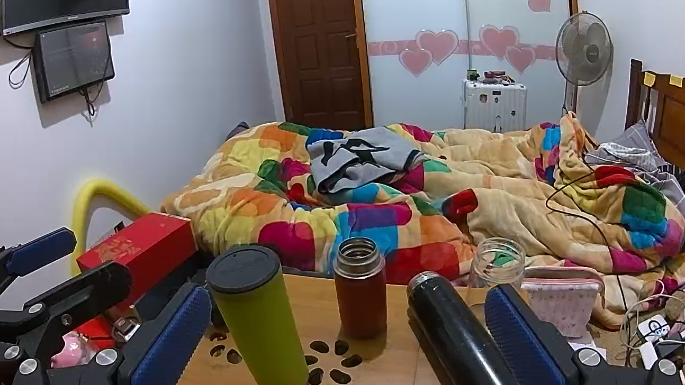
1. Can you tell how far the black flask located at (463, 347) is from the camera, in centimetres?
Maybe 30.5 centimetres.
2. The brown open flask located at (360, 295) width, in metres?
About 0.058 metres across.
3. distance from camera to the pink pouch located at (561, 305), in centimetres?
48.9 centimetres, roughly.
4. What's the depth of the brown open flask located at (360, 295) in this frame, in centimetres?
The brown open flask located at (360, 295) sits about 36.3 centimetres away.
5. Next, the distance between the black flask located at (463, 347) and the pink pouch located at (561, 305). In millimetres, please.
Around 336 millimetres, point to point.
